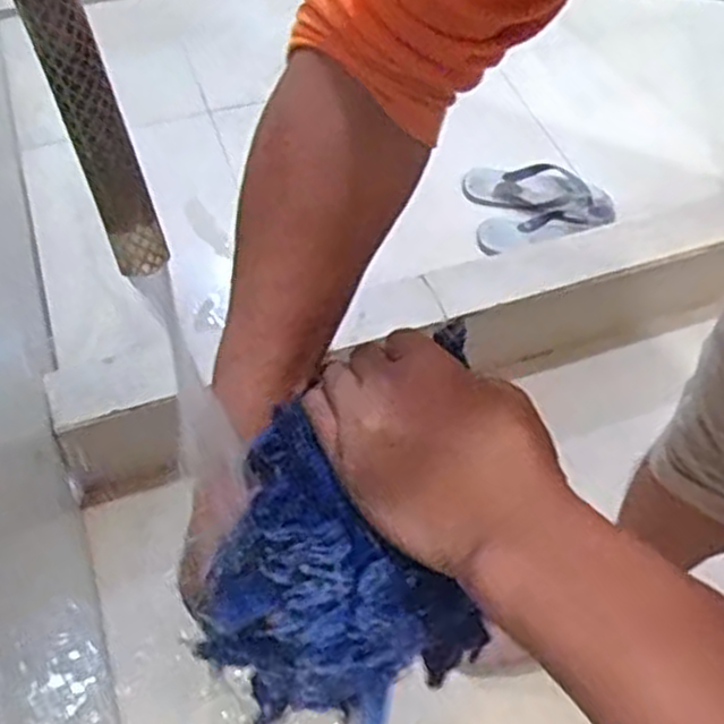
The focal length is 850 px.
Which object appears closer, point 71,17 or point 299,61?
point 71,17

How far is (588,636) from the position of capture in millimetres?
352

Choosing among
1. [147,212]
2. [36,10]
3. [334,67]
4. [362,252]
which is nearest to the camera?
[36,10]

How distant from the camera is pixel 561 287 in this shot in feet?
3.97

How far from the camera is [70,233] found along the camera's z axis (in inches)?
47.98

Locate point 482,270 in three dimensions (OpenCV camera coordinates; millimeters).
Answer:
(161, -134, 1191)

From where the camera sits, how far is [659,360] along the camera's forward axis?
4.414 ft

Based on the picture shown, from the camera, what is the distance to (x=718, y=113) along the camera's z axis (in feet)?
5.20

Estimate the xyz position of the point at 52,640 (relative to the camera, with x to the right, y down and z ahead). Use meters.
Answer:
(-0.357, 0.310, 1.005)

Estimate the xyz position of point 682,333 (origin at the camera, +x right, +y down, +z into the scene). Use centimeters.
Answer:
(47.5, -5.6, 135.7)

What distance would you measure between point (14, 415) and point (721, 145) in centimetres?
130.7

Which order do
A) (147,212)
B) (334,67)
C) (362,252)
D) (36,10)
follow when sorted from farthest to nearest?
(362,252)
(334,67)
(147,212)
(36,10)

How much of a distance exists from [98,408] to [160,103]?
2.069ft

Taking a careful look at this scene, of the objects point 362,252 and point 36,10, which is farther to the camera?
point 362,252

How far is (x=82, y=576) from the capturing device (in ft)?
3.39

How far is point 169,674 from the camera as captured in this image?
1.04m

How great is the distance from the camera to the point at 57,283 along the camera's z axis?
4.024 ft

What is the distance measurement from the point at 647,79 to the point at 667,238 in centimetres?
44.5

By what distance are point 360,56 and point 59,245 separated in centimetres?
95.6

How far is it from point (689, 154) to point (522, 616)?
141.7 centimetres

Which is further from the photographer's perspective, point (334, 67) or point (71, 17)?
point (334, 67)

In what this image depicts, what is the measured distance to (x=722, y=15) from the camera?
151.9 cm

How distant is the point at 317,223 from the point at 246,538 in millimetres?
152
